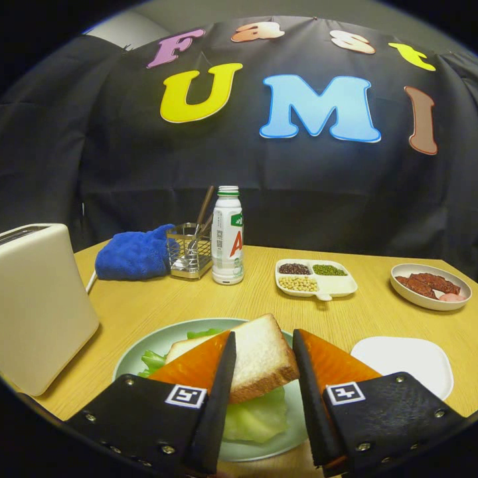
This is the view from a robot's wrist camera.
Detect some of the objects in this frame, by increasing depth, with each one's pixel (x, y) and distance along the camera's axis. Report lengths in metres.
white bread slice: [265, 362]; 0.109 m
green lettuce leaf: [153, 361]; 0.165 m
white divided dish: [423, 360]; 0.187 m
blue cloth: [129, 255]; 0.377 m
white bottle: [227, 232]; 0.379 m
white divided dish: [329, 287]; 0.395 m
metal mesh basket: [187, 259]; 0.422 m
white round bowl: [405, 270]; 0.466 m
blue letter M: [346, 95]; 0.476 m

